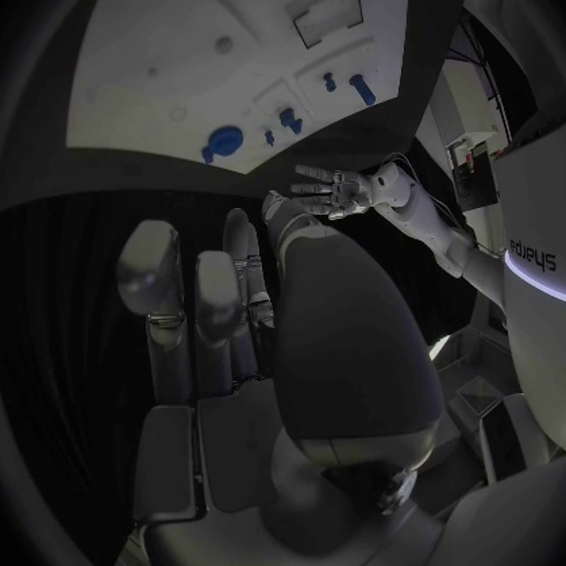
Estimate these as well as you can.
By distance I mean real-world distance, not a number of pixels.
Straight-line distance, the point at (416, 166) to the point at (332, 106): 1249 mm.
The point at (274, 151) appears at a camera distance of 375 mm.
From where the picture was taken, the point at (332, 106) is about 251 mm away.
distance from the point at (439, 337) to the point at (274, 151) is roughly 1622 mm
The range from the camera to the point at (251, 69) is 155 mm.
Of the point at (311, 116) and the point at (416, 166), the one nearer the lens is the point at (311, 116).
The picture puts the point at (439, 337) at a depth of 1128 mm.
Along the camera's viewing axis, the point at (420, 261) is 1074 mm out.
